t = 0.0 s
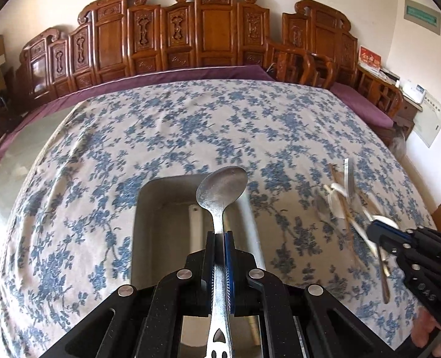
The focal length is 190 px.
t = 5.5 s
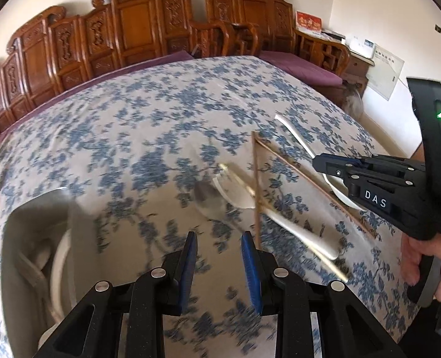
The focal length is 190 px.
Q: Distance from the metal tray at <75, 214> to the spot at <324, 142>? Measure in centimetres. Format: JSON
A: {"result_cm": 34.3}
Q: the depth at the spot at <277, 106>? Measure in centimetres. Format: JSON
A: {"result_cm": 33.9}
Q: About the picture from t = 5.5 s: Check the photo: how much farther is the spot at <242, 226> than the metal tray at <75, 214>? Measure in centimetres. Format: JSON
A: {"result_cm": 5.3}
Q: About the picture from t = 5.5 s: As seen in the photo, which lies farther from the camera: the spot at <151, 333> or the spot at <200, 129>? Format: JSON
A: {"result": "spot at <200, 129>"}
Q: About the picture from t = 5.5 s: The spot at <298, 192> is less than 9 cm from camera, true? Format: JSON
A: {"result": false}
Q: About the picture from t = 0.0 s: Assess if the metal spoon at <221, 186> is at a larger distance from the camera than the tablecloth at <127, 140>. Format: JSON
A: {"result": false}
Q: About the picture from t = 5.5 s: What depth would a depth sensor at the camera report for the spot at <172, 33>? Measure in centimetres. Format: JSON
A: {"result_cm": 90.1}
